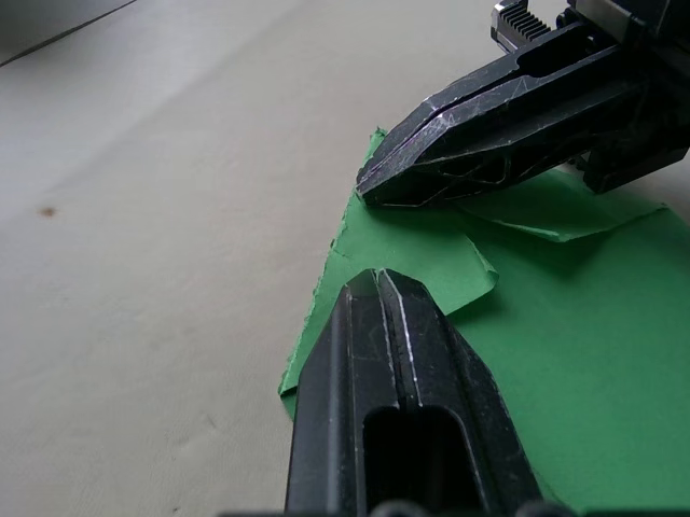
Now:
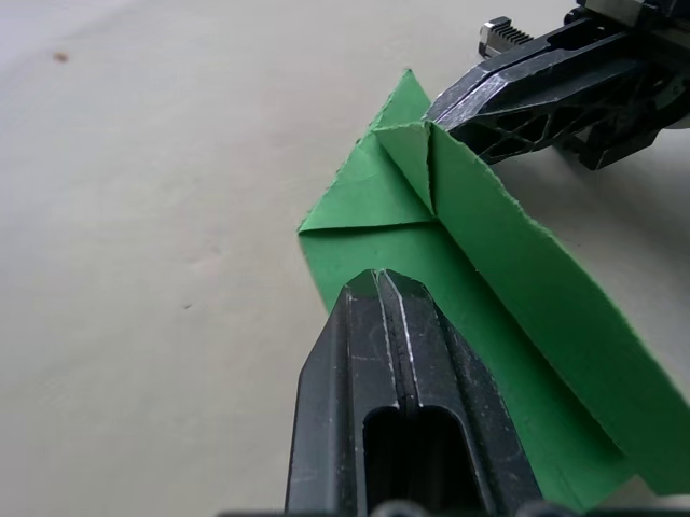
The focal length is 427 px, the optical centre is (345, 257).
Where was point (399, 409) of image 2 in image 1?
on the gripper
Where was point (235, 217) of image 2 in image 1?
[209, 361]
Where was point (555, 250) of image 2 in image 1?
moved
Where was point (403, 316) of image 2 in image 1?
on the gripper
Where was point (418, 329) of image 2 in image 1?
on the gripper
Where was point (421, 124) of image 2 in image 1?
moved
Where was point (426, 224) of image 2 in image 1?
hidden
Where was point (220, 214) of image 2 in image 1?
[192, 361]
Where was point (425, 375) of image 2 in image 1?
on the gripper
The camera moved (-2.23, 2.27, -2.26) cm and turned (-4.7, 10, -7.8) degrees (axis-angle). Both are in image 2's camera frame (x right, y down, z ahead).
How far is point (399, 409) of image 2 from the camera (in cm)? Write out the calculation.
In image 1: it moves with the camera, so can't triangulate
Depth by eye ≈ 5.9 cm
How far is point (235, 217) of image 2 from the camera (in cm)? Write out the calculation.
In image 1: (209, 361)
Lens distortion: small
Without the rotation = (209, 361) rotated by (4.7, -10, 7.8) degrees = (112, 305)
Disparity in x = 112 - 235 = -123 px
Pixels from centre = 112 - 345 = -233 px
Depth = (focal length · move right - pixels from centre · move ahead) / disparity = (427 · (-2.23) - (-233) · (-2.26)) / (-123) = (-952.21 - 526.58) / (-123) = -1478.79 / (-123) = 12.0 cm
